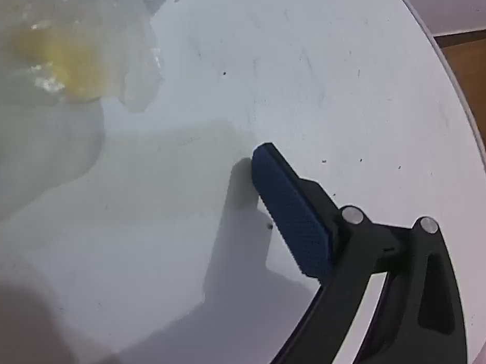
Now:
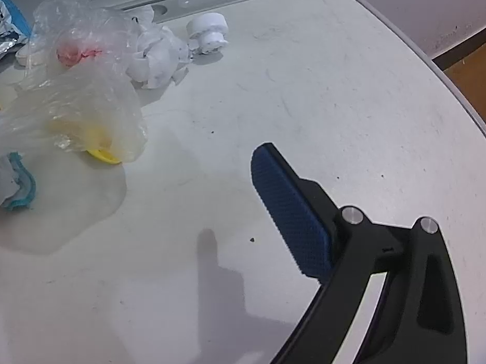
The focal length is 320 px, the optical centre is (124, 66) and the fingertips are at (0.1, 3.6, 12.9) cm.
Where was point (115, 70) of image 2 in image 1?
out of view
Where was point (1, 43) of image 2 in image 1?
out of view
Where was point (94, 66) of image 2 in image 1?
out of view
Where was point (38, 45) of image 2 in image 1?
out of view
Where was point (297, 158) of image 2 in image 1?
[319, 127]
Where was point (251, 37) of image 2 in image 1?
out of view
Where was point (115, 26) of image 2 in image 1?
out of view
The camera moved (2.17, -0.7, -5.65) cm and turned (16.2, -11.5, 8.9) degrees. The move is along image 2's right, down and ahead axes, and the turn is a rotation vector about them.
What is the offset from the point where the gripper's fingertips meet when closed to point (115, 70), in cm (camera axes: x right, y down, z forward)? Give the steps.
In image 1: out of view, so can't triangulate
Depth: about 18.7 cm
Right of the camera = (x - centre x) * depth / focal length = (115 - 124) * 18.7 / 320 = -0.5 cm
Down from the camera = (y - centre y) * depth / focal length = (70 - 66) * 18.7 / 320 = 0.2 cm
Offset = (right, down, depth) - fingertips = (-0.5, 0.2, 18.7) - (0.1, 3.6, 12.9) = (-0.6, -3.4, 5.8) cm
Between the fingers? no
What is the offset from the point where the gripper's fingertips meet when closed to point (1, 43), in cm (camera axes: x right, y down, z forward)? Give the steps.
In image 1: out of view, so can't triangulate
Depth: about 27.6 cm
Right of the camera: about -11.2 cm
Down from the camera: about -2.1 cm
Offset = (right, down, depth) - fingertips = (-11.2, -2.1, 27.6) - (0.1, 3.6, 12.9) = (-11.3, -5.7, 14.7) cm
Between the fingers? no
